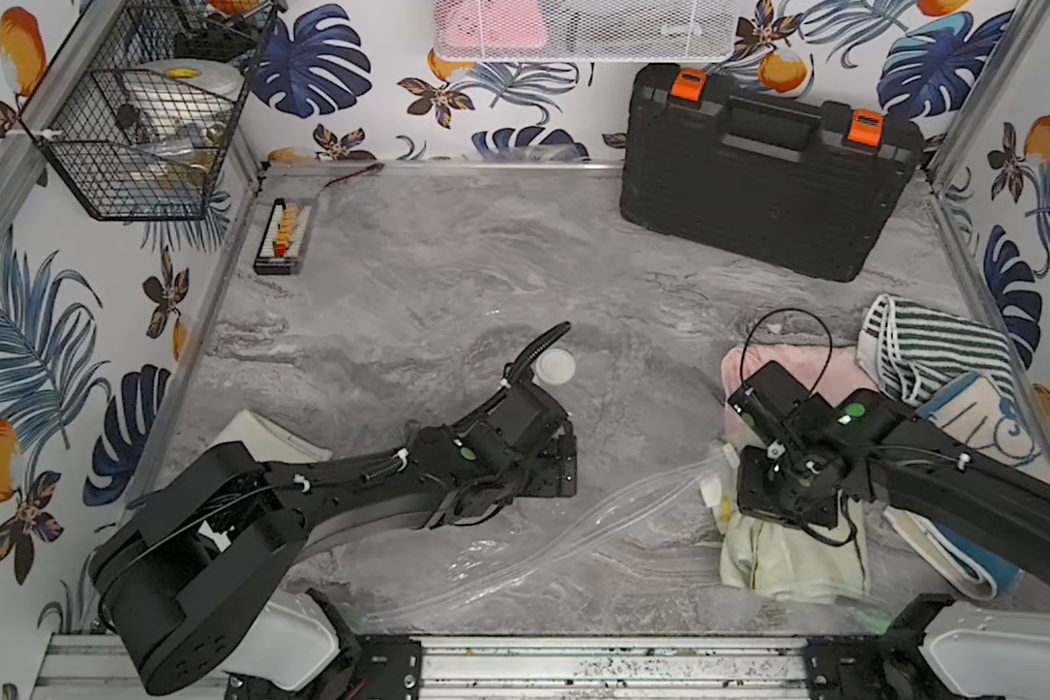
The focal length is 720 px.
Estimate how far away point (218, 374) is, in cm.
99.3
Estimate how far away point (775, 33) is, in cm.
106.9
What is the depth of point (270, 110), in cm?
118.4
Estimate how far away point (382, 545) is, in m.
0.846
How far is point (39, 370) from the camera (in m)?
0.768
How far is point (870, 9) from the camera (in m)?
1.030
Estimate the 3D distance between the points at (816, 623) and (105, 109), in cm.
98.2
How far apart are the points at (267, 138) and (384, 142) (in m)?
0.194
